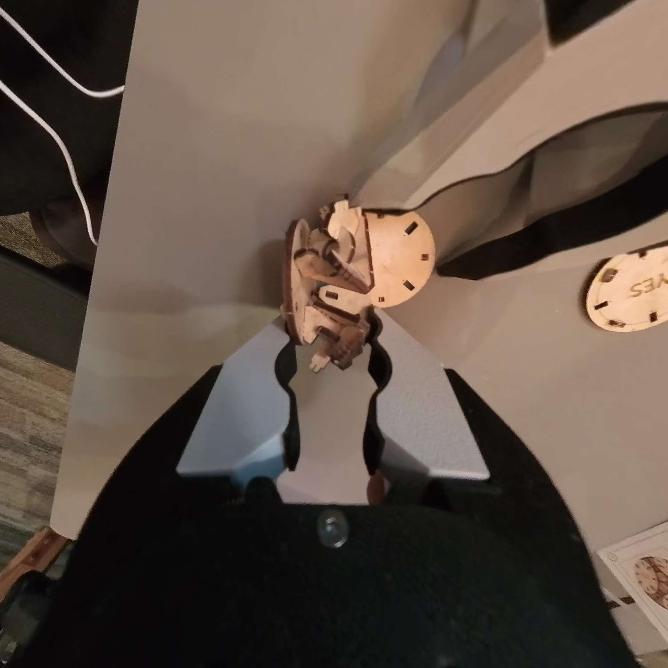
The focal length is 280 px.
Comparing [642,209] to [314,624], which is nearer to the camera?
[314,624]

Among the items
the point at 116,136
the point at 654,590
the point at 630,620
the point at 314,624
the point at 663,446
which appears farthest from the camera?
the point at 630,620

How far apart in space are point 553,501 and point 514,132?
79 mm

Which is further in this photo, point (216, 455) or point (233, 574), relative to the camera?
point (216, 455)

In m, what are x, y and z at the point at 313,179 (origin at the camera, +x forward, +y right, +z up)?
(0.133, -0.009, 0.073)

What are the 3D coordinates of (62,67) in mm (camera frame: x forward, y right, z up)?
(119, -115, 113)

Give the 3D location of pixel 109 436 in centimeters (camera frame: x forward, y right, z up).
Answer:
(23.9, -19.2, -8.7)

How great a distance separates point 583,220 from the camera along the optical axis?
0.317 feet

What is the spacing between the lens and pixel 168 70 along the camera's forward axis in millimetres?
117

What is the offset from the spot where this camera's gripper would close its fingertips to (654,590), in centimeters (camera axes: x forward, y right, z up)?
(8.1, 26.7, -22.8)

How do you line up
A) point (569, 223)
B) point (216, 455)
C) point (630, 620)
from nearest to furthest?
point (216, 455) < point (569, 223) < point (630, 620)

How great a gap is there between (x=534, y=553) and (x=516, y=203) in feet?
0.451

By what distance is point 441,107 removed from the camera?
65mm

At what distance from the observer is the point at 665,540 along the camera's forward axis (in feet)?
0.769

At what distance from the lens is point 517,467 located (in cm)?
6.4

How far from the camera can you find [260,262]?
155 millimetres

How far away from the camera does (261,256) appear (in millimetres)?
153

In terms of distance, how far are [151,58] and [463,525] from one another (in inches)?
7.42

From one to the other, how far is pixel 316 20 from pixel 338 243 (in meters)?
0.089

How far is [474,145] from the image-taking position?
0.065 meters

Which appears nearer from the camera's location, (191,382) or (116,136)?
(116,136)

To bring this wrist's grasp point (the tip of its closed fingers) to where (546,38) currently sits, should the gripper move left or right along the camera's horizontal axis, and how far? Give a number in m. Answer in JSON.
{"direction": "right", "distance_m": 0.036}

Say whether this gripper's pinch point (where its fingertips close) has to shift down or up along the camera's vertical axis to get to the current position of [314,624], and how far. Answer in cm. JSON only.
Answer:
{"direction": "down", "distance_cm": 5.6}

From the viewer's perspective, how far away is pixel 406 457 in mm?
66

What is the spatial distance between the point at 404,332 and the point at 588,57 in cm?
8.0

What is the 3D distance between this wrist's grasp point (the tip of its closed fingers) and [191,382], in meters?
0.124
